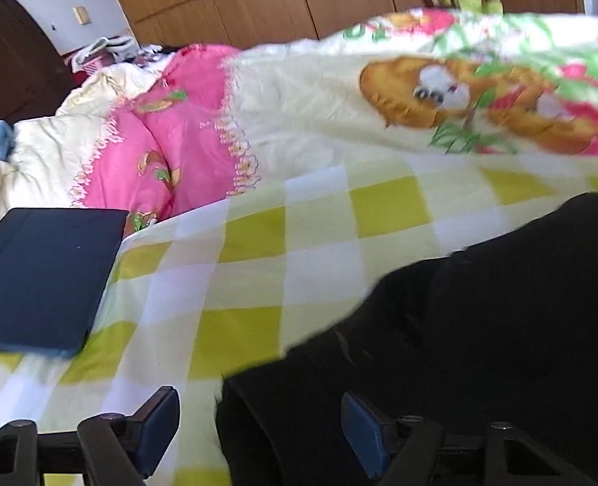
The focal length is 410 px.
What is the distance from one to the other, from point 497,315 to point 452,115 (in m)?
0.33

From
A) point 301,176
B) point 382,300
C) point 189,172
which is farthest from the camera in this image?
point 189,172

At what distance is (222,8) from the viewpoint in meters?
1.71

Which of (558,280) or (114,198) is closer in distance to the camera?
(558,280)

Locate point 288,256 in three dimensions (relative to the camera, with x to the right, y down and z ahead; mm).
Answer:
(-8, 9, 293)

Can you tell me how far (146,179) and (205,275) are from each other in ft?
0.74

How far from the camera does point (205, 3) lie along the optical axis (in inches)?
66.31

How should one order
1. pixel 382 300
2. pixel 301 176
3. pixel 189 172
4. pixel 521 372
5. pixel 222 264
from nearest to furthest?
1. pixel 521 372
2. pixel 382 300
3. pixel 222 264
4. pixel 301 176
5. pixel 189 172

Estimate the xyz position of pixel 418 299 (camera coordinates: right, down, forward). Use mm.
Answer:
(66, 29, 215)

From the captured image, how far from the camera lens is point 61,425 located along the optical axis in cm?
19.4

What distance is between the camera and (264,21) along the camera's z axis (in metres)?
1.76

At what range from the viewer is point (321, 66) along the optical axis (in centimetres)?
58.4

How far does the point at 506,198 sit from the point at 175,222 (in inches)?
11.46

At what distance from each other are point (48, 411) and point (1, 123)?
1.457ft

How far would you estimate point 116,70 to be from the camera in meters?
0.84

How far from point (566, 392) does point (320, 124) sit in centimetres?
42.9

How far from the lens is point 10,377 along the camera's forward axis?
8.57 inches

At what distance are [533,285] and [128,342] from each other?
0.26m

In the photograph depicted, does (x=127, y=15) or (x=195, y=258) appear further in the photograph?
(x=127, y=15)

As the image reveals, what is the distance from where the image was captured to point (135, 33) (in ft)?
5.74

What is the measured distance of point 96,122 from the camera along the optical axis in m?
0.55

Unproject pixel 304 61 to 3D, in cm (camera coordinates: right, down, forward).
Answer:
(1.5, -29.2, 61.3)

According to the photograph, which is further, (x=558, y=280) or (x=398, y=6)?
(x=398, y=6)
